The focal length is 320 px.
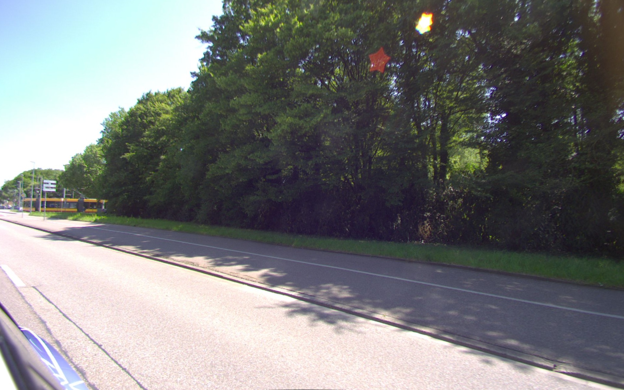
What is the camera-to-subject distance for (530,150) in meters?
9.96

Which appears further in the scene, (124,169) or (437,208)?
(124,169)

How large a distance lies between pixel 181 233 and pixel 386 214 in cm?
1066

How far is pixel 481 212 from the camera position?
1380 cm

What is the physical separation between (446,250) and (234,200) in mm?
15324

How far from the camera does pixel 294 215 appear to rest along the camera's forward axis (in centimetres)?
1930

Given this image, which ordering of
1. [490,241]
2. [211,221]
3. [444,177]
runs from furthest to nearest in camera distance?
1. [211,221]
2. [444,177]
3. [490,241]

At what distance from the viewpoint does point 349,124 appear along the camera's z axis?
12.6 m

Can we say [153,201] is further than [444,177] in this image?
Yes

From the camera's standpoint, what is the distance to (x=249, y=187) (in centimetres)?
2302

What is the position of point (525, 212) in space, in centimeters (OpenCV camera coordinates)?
(827, 67, 1227)

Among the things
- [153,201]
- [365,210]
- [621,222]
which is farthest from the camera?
[153,201]

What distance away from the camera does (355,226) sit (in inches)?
659

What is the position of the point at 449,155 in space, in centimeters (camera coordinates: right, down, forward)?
(873, -231, 1990)

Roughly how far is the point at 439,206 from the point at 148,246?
13421 mm

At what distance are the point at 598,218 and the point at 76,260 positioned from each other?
1791 centimetres

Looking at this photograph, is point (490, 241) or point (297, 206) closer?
point (490, 241)

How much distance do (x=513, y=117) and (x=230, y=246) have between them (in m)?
12.9

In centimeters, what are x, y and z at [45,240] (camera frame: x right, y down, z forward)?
(-1162, 200, 1439)

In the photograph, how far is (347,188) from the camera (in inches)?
842

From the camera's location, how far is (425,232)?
1545cm

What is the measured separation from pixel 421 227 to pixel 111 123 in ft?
188

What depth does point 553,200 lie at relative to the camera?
1248cm
